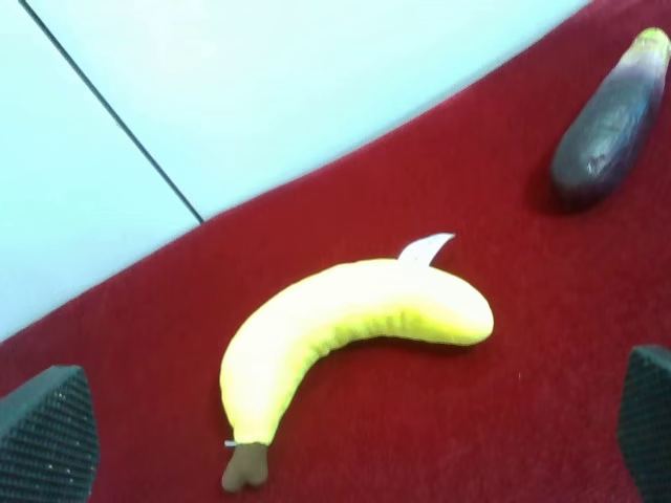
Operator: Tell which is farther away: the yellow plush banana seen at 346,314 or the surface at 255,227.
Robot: The surface at 255,227 is more distant.
